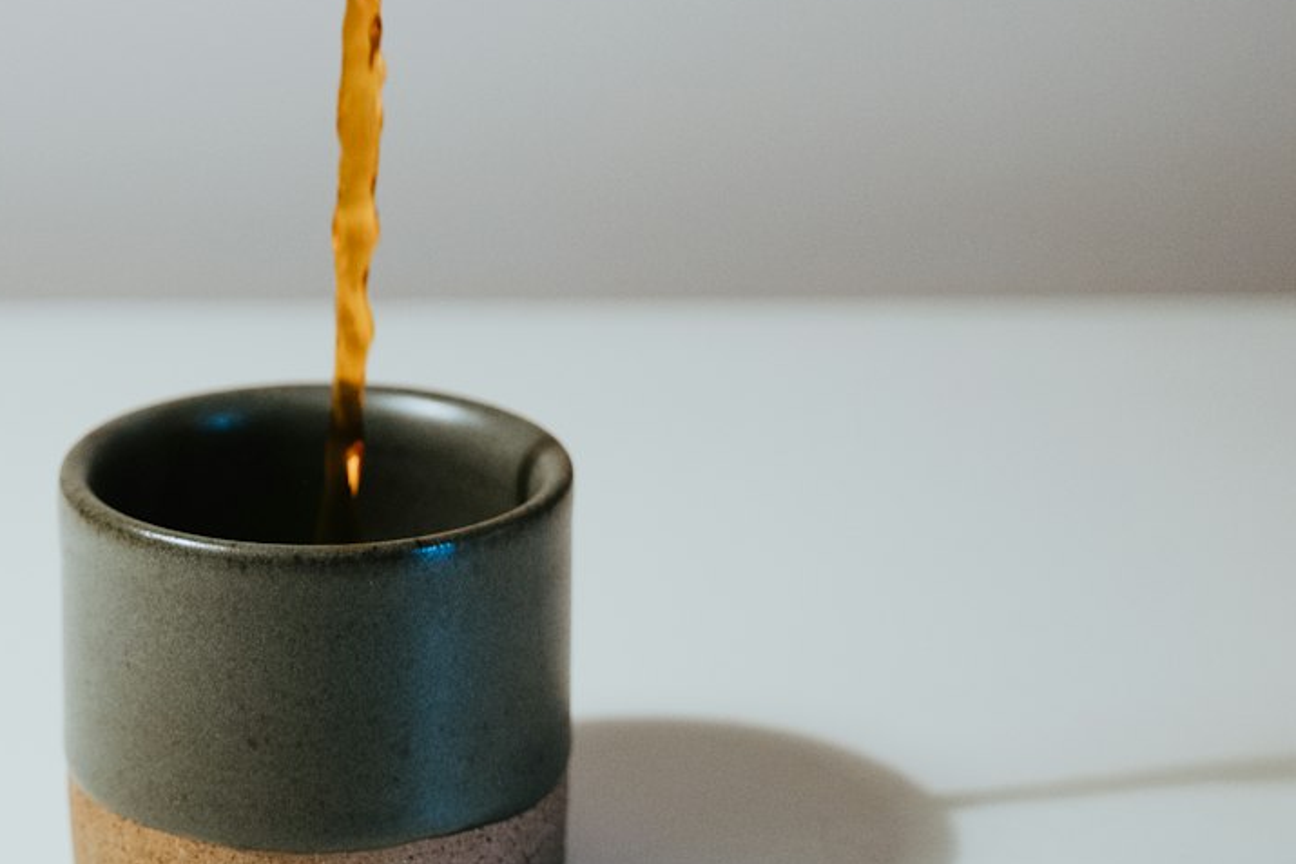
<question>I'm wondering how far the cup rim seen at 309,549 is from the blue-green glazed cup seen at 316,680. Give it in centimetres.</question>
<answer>Approximately 2.0 centimetres.</answer>
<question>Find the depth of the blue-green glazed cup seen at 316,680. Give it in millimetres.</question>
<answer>Approximately 643 millimetres.</answer>
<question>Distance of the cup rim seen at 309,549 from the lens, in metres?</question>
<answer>Approximately 0.644 metres.</answer>
